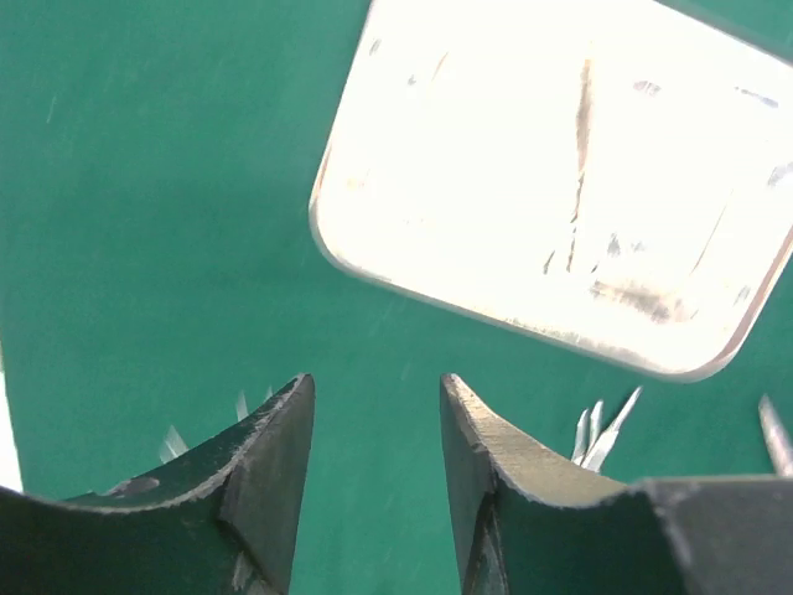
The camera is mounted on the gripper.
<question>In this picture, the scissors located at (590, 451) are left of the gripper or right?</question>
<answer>Right.</answer>
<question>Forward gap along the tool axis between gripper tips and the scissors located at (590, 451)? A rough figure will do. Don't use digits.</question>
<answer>Four centimetres.</answer>
